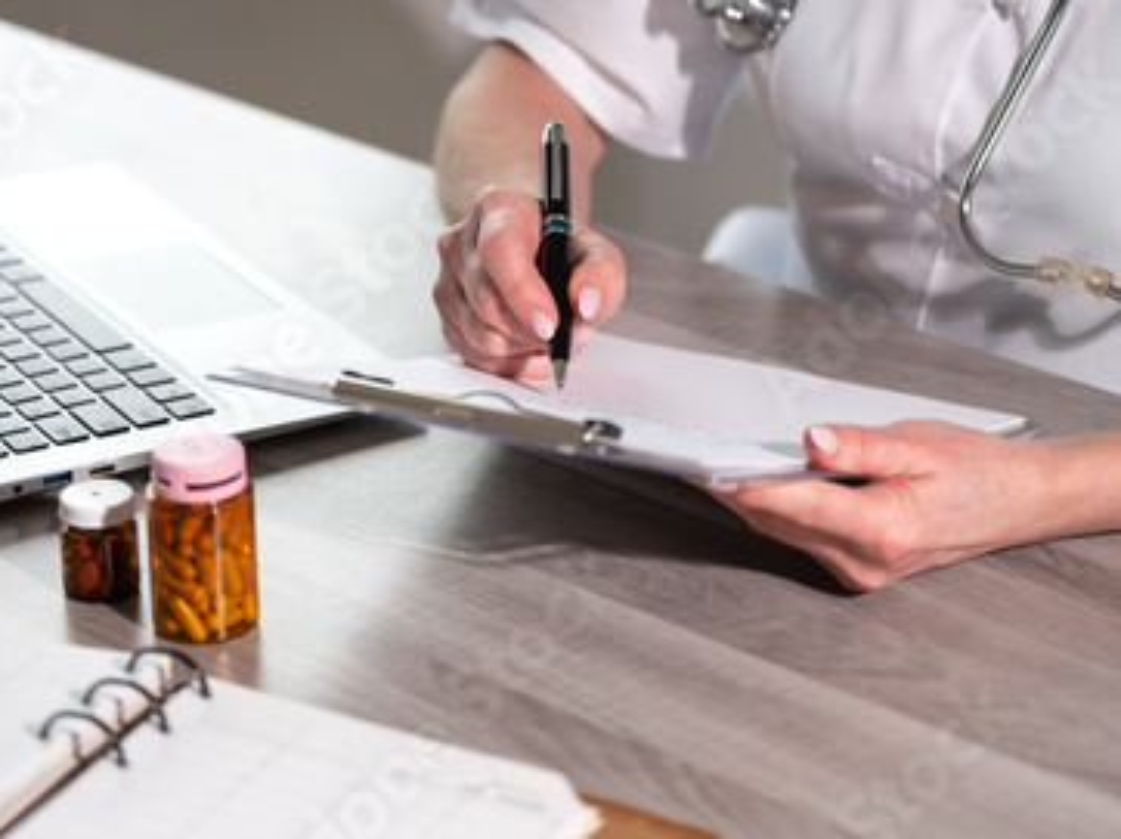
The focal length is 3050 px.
length the clipboard at (627, 410) please
Reply in plain English.
I'd say 1.1 feet.
How long is the clipboard clip at (478, 413), measured along its longest visible side? Reply in plain English.
I'd guess 0.4 feet.
